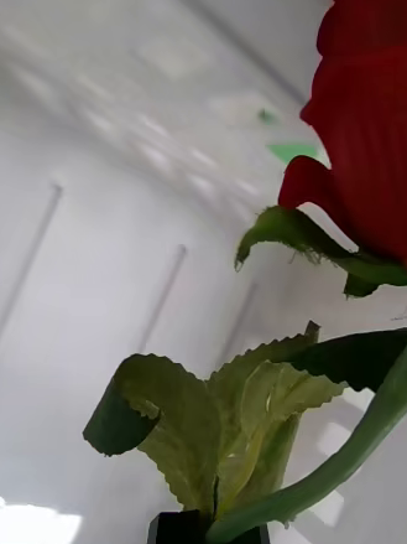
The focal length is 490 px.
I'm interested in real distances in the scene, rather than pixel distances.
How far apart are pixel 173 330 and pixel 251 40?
131 mm

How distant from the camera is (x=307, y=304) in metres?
0.24

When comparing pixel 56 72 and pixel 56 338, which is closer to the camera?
pixel 56 72

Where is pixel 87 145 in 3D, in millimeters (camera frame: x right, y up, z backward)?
(-41, 45, -174)

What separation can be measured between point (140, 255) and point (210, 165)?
0.05 meters

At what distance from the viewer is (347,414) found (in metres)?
0.21

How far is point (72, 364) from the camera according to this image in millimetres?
196

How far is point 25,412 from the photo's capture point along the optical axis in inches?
7.47

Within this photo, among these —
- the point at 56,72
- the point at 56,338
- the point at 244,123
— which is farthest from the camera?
the point at 244,123

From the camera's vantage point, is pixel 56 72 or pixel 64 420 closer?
pixel 56 72

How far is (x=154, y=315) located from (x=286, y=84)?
0.403 feet

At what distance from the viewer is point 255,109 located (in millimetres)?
221

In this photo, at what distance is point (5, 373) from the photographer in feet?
0.59

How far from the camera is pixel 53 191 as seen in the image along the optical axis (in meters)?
0.17

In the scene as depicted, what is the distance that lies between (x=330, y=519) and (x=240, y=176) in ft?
0.51

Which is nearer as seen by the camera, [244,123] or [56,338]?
[56,338]

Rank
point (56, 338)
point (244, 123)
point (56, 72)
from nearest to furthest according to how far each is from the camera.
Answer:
1. point (56, 72)
2. point (56, 338)
3. point (244, 123)

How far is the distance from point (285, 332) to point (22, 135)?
15.6 cm

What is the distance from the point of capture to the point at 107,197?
183 mm

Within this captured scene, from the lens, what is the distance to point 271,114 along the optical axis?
0.742 ft

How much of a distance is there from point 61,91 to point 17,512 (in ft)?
0.55

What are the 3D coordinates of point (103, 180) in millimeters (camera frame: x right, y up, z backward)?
(-37, 34, -180)

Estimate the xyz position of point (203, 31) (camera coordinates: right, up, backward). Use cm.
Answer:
(0.0, 9.7, -19.8)
